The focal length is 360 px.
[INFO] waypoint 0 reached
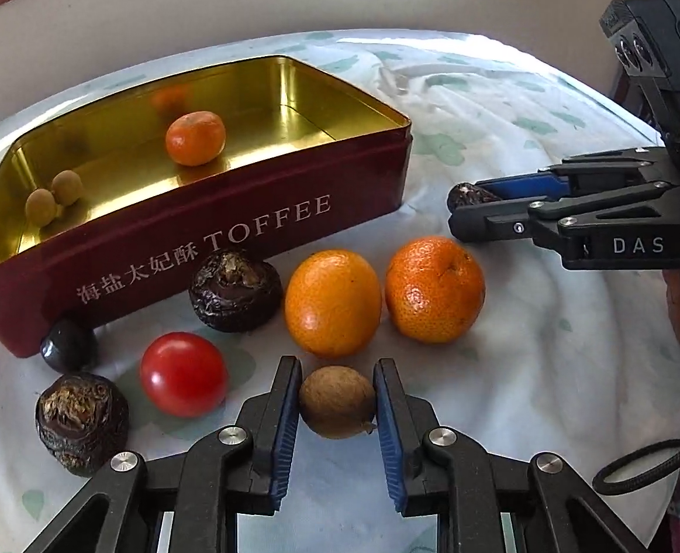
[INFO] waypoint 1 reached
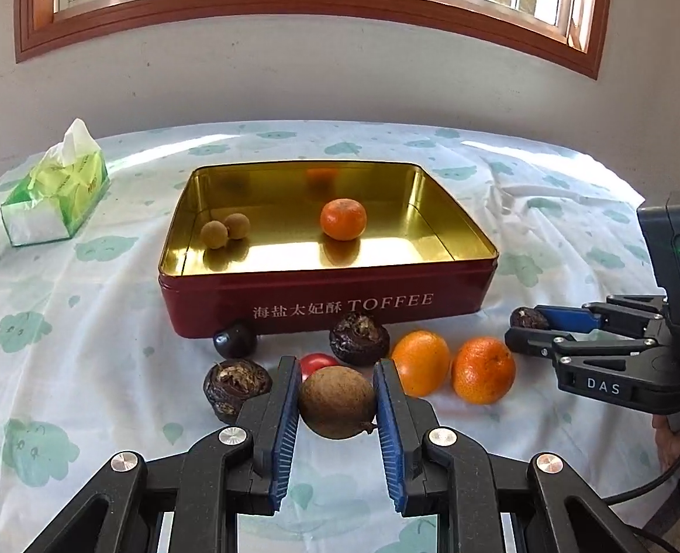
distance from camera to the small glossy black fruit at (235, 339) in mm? Roughly 206mm
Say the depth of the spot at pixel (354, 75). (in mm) Roughly 699mm
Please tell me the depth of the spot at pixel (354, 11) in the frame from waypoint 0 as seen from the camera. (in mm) Roughly 657mm
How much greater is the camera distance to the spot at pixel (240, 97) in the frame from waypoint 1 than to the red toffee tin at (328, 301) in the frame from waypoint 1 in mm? Roughly 460mm
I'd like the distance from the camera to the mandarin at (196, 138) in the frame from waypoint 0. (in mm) Roughly 206mm
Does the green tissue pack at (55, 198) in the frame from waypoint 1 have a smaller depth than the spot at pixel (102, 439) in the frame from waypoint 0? No
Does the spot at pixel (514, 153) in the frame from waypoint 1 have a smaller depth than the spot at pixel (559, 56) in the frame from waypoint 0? Yes
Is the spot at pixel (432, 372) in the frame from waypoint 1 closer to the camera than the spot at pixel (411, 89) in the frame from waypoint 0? Yes
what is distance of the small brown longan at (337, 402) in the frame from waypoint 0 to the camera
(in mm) Roughly 103mm
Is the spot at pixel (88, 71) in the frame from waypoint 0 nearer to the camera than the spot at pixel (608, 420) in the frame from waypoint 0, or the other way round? The spot at pixel (608, 420) in the frame from waypoint 0
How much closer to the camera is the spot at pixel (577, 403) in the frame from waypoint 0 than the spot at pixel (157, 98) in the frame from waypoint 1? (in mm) 525mm
